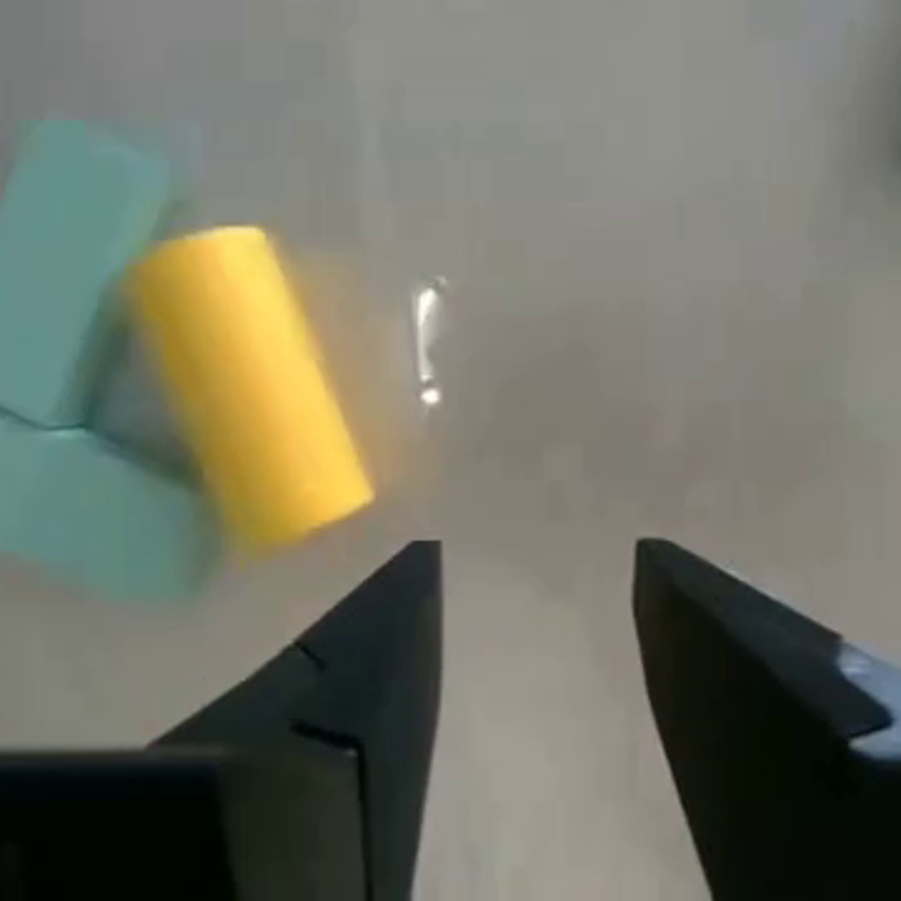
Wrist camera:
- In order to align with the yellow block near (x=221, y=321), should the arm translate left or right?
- Left
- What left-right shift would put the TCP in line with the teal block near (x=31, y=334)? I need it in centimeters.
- Left: 11.4 centimeters
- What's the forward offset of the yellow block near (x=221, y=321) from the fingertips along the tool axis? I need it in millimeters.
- 66 millimeters
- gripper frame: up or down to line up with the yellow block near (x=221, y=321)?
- Up
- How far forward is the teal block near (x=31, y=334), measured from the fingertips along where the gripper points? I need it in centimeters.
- 8.7 centimeters
